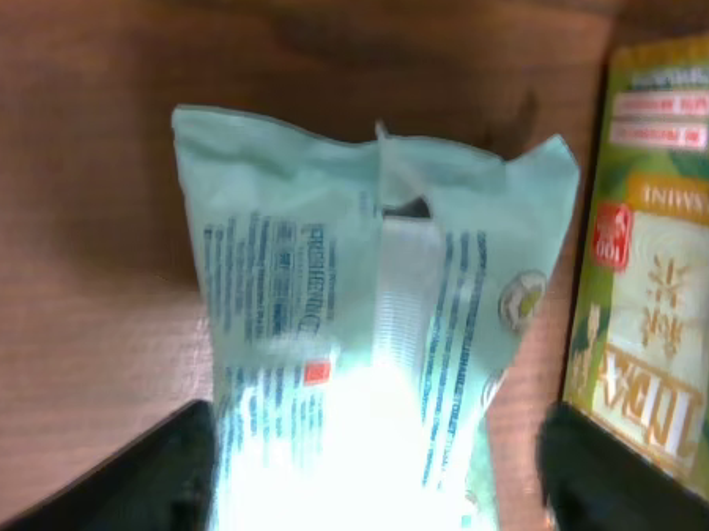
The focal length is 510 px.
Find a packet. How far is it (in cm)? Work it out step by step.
Location: (375, 246)
Opposite edges: (210, 318), (531, 318)
Size in pixels = 531 - 210 = 321 px
Actual size ~ 6.0 cm
Distance = focal length * actual size / size in pixels = 510 * 6.0 / 321 = 9.5 cm
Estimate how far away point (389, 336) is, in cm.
9.4
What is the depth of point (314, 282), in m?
0.089
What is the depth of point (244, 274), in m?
0.089
